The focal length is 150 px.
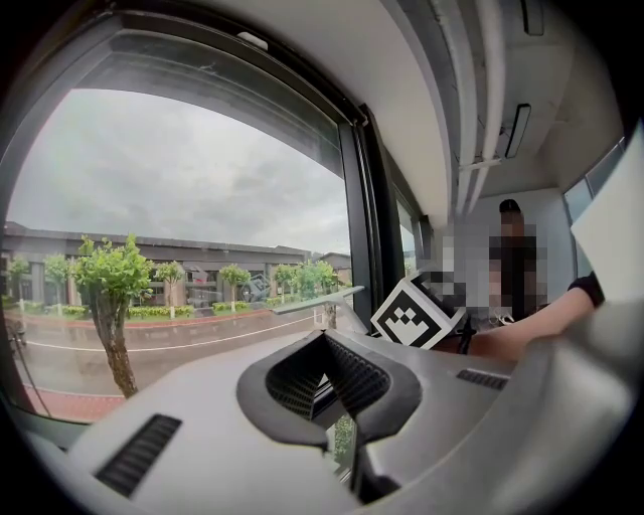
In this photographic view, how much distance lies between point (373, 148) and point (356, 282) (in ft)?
1.409

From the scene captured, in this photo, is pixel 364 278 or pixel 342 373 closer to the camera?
pixel 342 373

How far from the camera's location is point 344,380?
78 millimetres

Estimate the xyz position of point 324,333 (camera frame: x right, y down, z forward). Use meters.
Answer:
(0.002, 0.053, 0.098)

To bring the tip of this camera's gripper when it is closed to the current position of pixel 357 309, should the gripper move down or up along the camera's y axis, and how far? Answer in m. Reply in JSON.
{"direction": "down", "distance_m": 0.092}

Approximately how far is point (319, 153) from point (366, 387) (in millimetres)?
518

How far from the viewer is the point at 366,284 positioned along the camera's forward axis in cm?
38.9

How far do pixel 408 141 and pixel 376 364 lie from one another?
96.4cm

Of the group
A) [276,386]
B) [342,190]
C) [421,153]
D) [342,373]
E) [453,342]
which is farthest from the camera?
[421,153]

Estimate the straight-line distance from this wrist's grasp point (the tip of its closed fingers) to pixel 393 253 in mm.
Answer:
333

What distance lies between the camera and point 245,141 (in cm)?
27.0

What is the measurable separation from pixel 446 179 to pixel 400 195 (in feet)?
1.279

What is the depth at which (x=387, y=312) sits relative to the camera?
0.481ft

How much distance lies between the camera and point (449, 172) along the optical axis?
2.671 ft

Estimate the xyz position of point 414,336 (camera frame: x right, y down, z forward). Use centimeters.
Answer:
(8.6, 7.5, 11.9)

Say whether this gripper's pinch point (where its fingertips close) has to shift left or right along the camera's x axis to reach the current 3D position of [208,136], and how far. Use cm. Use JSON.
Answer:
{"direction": "left", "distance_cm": 23.7}

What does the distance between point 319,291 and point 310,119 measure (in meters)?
0.523

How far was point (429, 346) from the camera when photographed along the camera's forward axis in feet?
0.345

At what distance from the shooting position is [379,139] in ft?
1.438

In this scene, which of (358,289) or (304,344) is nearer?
(304,344)

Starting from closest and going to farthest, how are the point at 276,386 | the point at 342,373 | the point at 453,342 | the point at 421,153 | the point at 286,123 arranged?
1. the point at 276,386
2. the point at 342,373
3. the point at 453,342
4. the point at 286,123
5. the point at 421,153

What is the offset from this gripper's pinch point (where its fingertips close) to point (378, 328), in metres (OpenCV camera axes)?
(0.056, 0.028, 0.046)

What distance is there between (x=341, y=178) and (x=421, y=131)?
22.13 inches

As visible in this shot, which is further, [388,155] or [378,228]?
[388,155]

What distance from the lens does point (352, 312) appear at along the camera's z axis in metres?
0.273

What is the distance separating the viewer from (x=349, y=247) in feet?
1.487

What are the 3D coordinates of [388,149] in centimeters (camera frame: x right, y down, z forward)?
(37.4, -59.8, 70.3)
